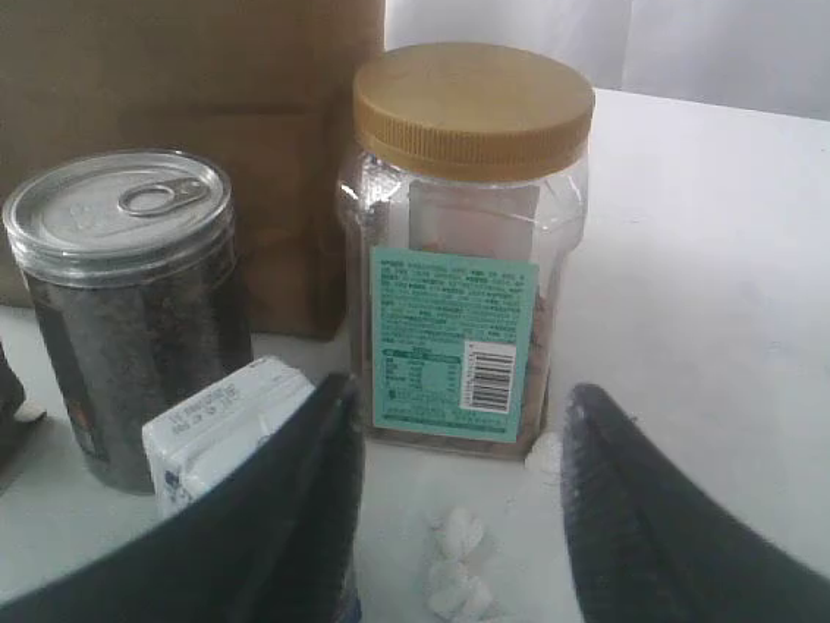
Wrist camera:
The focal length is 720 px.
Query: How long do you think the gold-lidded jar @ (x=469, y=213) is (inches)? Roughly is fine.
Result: Maybe 7 inches.
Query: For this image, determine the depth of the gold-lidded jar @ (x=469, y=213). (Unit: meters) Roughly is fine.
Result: Somewhere near 0.26 meters.
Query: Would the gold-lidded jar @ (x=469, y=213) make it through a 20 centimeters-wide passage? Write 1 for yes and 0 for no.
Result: 1
